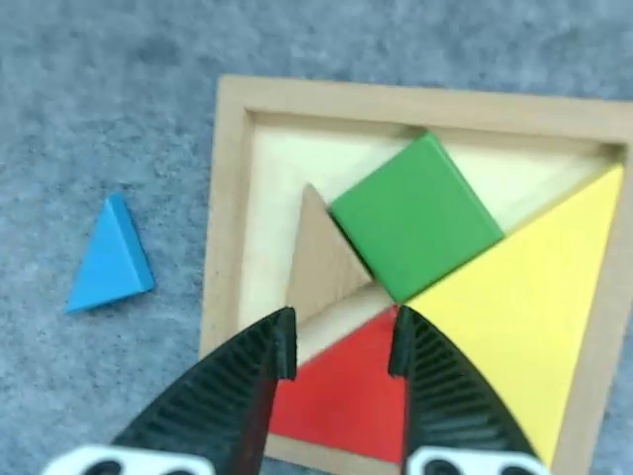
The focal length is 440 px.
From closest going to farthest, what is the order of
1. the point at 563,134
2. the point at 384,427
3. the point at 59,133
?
the point at 563,134
the point at 384,427
the point at 59,133

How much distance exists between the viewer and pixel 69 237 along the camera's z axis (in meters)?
0.160

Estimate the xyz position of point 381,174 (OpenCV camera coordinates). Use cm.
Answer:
(1.5, -1.7, 12.2)

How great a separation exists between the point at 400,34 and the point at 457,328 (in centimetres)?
8.3

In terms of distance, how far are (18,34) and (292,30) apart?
3.94 inches

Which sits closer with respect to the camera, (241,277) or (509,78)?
(509,78)

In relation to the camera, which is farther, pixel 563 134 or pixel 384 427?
pixel 384 427

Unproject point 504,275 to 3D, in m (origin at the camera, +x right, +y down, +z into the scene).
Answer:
(0.047, 0.010, 0.118)

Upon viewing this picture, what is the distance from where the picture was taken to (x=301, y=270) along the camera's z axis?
5.22 inches

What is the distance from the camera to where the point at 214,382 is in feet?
0.304

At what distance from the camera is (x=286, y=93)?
12.7 cm

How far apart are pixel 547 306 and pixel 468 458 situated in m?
0.058

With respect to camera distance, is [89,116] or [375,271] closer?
[375,271]

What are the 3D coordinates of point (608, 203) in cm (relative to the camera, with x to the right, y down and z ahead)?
(7.0, -0.9, 11.1)

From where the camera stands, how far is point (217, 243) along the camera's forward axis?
13.8cm

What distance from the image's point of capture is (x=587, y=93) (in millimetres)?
116

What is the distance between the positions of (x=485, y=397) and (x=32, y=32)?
0.179m

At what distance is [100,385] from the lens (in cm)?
16.6

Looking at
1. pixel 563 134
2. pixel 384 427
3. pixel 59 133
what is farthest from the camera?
pixel 59 133

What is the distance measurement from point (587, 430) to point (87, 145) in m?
0.177

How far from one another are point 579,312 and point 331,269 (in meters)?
0.066

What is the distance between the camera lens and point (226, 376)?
9.5cm

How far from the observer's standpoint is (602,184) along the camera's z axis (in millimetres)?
111
